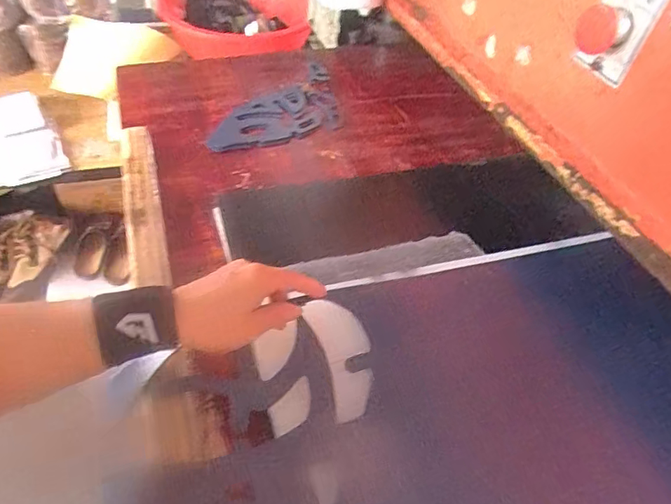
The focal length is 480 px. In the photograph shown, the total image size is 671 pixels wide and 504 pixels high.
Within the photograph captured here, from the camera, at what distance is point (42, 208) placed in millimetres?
1229

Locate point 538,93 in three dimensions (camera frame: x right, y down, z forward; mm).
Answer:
(211, -166, 520)

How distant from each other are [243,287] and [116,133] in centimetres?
80.2

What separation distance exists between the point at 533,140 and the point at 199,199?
0.384 m

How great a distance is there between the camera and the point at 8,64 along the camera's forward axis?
43.09 inches

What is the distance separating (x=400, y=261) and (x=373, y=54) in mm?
551

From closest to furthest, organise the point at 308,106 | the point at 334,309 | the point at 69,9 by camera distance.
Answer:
the point at 334,309 < the point at 308,106 < the point at 69,9

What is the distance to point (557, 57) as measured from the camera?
48.9cm

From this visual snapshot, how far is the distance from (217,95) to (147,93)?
0.107 m

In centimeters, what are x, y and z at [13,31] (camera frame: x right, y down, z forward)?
(-73.2, -50.1, 104.9)

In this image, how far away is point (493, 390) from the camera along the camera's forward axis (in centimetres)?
49.6

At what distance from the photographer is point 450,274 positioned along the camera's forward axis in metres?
0.480

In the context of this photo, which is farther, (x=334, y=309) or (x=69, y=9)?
(x=69, y=9)

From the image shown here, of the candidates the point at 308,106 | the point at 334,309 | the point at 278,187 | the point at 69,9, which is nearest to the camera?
the point at 334,309

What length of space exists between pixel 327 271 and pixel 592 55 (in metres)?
0.310

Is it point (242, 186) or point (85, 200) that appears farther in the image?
point (85, 200)

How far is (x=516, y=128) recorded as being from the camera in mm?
537

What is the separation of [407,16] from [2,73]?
0.980 metres

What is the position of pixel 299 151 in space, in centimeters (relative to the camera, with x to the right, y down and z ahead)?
(-5.1, -14.1, 67.4)

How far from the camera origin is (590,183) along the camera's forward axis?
0.469 meters

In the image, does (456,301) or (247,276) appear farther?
(456,301)

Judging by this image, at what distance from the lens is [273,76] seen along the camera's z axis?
80.4cm

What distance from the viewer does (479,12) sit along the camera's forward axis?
0.601 m
